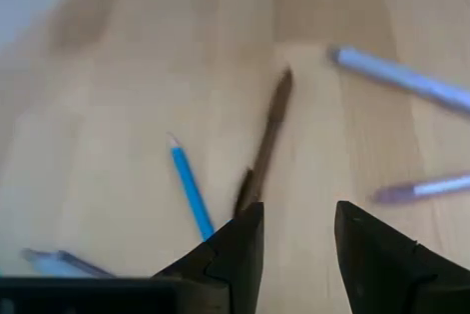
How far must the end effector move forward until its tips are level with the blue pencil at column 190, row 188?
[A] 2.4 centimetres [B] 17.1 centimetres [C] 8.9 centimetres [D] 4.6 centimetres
C
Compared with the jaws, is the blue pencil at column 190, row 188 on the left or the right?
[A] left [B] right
A
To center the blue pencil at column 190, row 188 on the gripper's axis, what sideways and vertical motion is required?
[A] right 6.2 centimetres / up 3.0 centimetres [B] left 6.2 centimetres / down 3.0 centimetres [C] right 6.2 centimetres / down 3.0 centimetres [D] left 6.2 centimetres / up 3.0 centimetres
B
